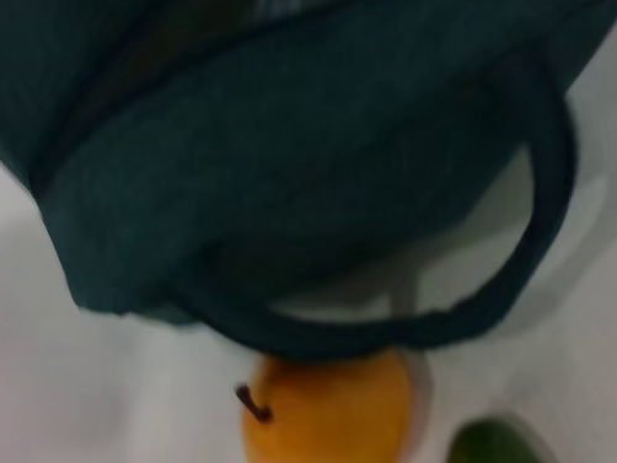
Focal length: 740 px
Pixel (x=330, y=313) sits 35.3 cm from the camera.
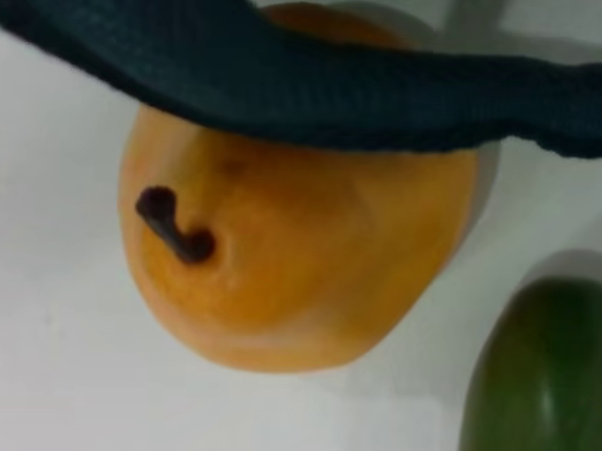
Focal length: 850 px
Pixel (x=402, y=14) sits 19.3 cm from the camera.
